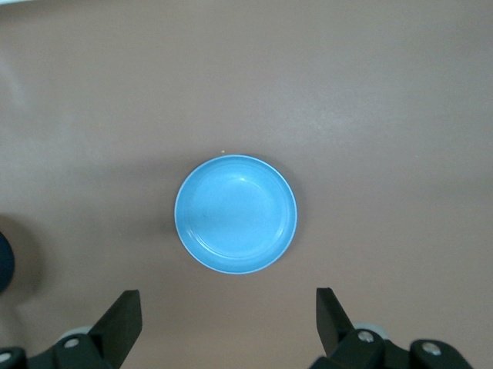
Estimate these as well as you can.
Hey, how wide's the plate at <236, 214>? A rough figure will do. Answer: 20 cm.
